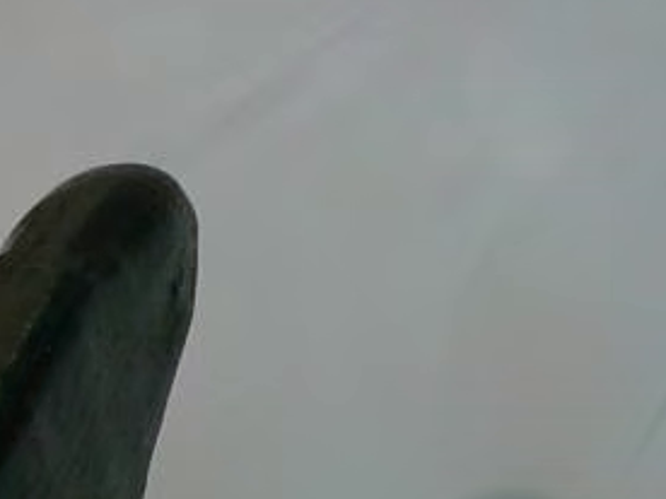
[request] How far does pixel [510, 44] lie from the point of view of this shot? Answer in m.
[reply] Around 0.23 m
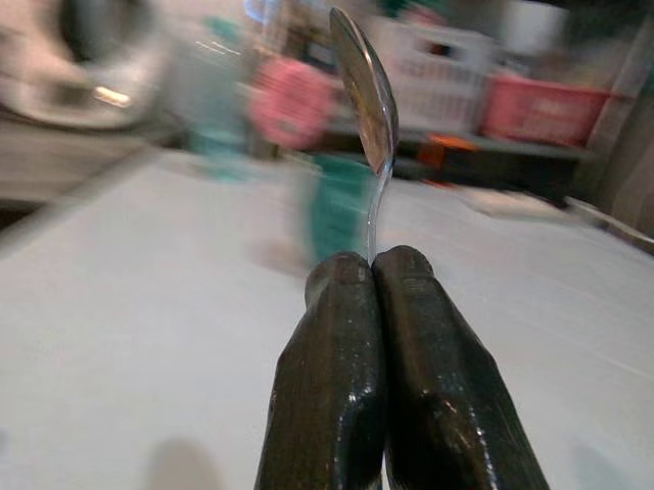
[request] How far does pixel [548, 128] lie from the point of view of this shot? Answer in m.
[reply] Around 0.91 m
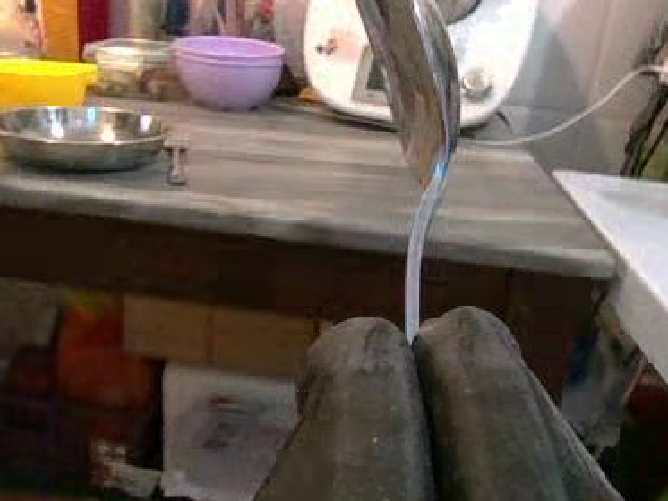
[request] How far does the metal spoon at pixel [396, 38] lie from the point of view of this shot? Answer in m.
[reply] Around 0.12 m
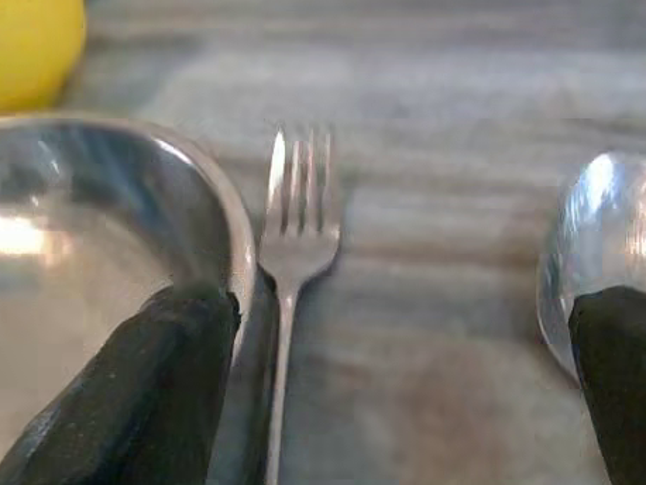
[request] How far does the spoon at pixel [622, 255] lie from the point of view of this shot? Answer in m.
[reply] Around 0.13 m
